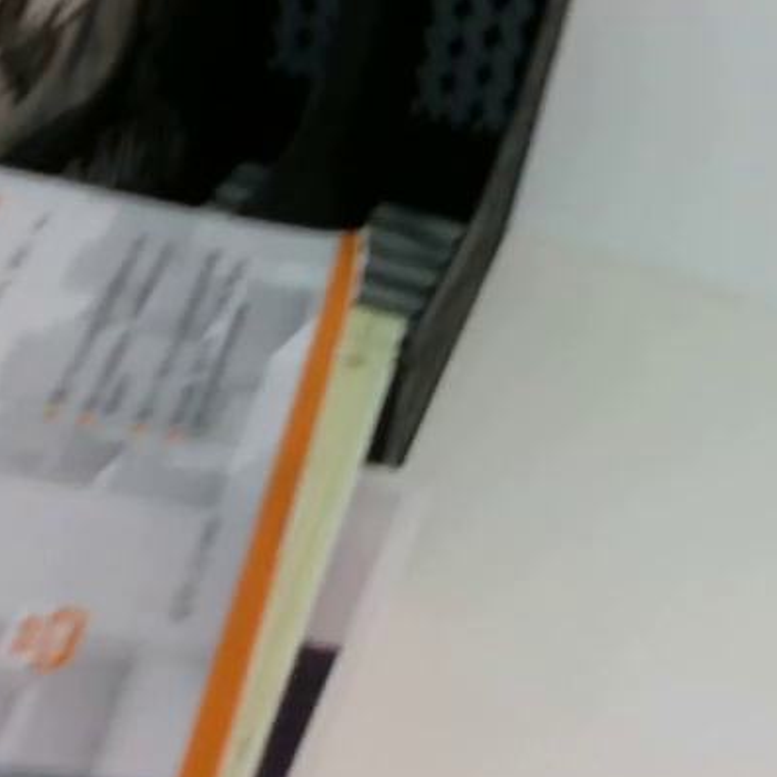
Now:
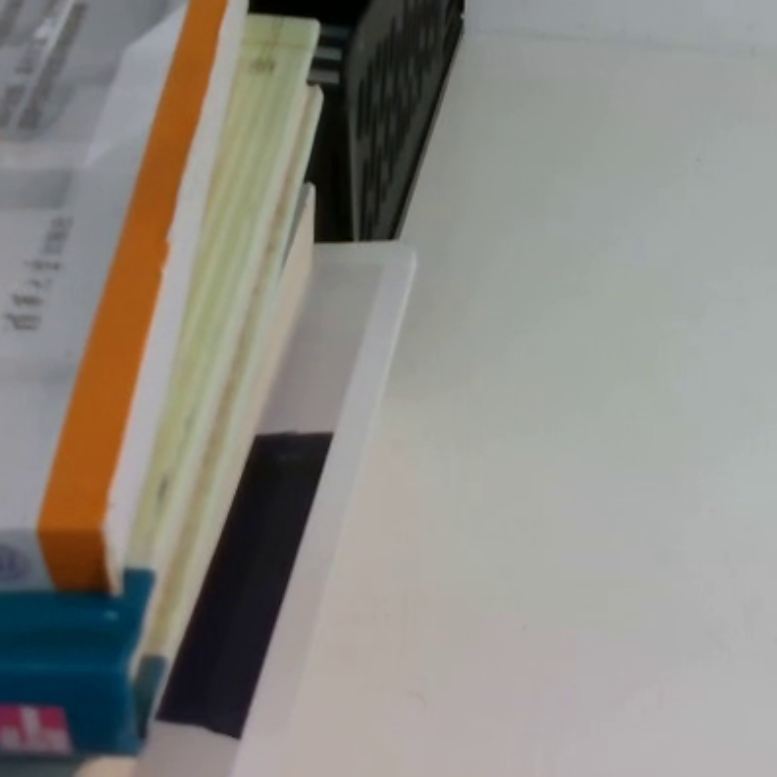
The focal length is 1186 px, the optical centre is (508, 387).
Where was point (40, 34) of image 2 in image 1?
[211, 333]
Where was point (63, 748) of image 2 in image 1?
out of view
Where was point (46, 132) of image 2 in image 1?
[209, 432]
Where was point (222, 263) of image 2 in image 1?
[309, 554]
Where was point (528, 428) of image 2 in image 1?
[497, 636]
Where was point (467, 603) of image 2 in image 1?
out of view
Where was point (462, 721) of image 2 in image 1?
out of view
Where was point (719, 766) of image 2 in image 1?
out of view
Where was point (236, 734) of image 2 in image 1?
out of view
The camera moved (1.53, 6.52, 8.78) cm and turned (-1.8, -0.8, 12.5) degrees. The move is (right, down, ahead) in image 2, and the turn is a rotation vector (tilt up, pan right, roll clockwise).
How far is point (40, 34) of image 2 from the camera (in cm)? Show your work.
Same point in image 1: (211, 333)
Lens distortion: small
With the camera's turn undone = (211, 333) rotated by (1.8, 0.8, -12.5) degrees = (219, 360)
Disparity in y = 360 − 34 = 326 px
Pixels from centre = 360 − 387 = -27 px
Depth = (focal length × move down − pixels from centre × move ahead) / disparity = (1186 × 6.52 − (-27) × 8.78) / 326 = (7732.72 − (-237.06)) / 326 = 7969.78 / 326 = 24.4 cm
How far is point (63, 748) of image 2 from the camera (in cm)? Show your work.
Same point in image 1: out of view, so can't triangulate
Estimated depth ≈ 16.0 cm
